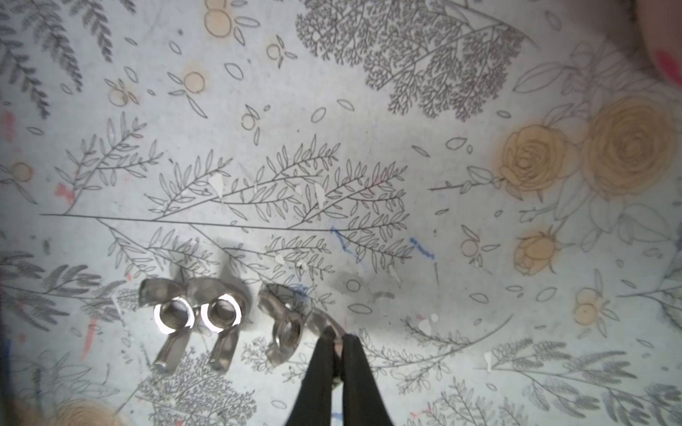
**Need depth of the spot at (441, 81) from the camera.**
98 mm

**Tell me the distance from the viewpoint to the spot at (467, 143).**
102 mm

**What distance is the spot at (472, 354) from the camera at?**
115 mm

